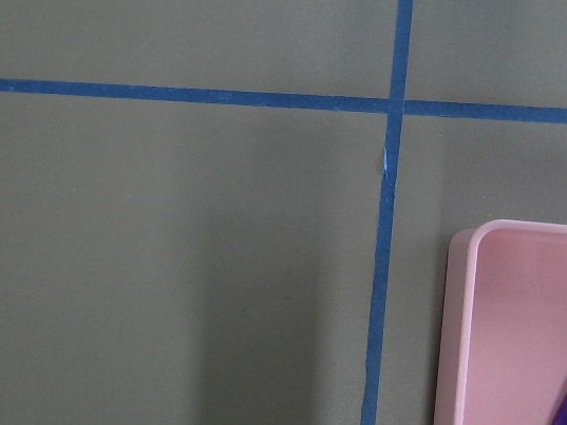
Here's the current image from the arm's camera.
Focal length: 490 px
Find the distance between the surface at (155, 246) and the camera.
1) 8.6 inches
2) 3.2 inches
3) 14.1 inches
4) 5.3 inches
3
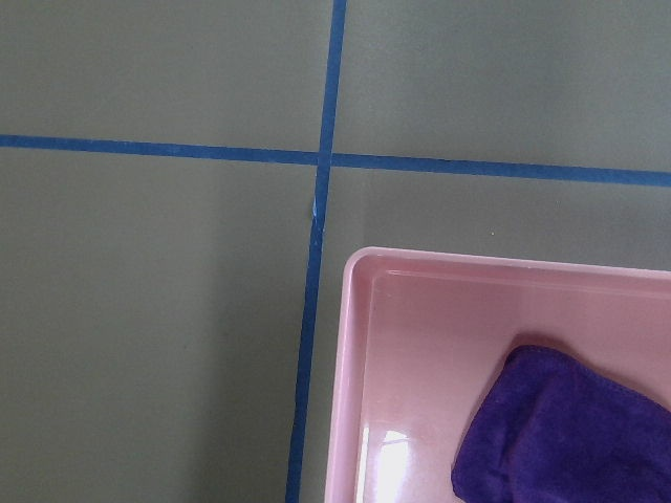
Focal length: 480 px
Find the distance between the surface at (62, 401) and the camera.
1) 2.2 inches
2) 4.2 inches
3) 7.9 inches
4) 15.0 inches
4
